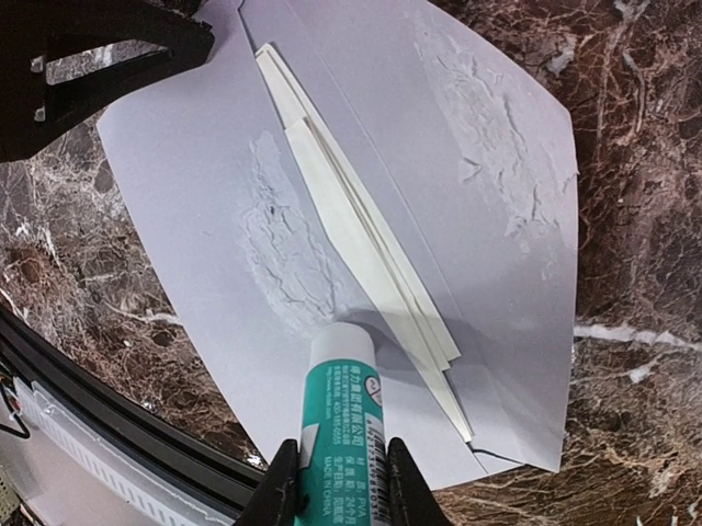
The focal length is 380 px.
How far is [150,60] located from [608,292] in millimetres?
172

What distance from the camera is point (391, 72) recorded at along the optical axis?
0.348 ft

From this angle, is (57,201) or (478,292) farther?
(57,201)

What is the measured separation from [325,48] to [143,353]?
0.168 meters

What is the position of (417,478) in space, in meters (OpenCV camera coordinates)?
(0.017, 0.046, 0.071)

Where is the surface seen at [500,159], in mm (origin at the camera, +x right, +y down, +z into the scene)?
(48, -31, 102)

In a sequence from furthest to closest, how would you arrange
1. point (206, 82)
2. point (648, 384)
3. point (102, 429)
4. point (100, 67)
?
point (102, 429) > point (100, 67) > point (206, 82) > point (648, 384)

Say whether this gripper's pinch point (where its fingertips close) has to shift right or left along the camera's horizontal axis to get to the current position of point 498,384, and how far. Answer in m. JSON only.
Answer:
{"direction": "right", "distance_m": 0.054}

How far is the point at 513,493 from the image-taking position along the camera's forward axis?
124 millimetres

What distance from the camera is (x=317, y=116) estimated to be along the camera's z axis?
0.117 metres

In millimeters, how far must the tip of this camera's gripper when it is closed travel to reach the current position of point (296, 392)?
55

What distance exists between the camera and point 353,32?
0.349 ft

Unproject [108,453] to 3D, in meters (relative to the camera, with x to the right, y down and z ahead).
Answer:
(-0.172, 0.140, 0.217)

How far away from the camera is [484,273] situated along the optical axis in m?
0.112

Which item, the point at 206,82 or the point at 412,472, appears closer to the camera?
the point at 412,472

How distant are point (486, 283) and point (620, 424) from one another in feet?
0.261

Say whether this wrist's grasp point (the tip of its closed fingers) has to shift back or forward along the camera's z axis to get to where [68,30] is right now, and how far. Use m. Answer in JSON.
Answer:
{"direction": "back", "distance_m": 0.025}

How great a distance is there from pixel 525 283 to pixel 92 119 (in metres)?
0.209

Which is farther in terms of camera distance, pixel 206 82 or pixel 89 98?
pixel 206 82

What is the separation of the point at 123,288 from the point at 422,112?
16.1cm

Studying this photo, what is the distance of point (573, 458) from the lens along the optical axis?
113mm

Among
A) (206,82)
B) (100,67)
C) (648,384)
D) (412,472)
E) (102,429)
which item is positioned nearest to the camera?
(412,472)

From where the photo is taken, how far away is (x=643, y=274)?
9.4 centimetres

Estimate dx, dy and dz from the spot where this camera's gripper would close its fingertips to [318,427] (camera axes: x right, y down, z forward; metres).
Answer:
(-0.006, -0.012, -0.008)

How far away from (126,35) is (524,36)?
12.1 cm

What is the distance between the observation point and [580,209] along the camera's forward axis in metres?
0.098

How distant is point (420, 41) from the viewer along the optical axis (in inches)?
3.97
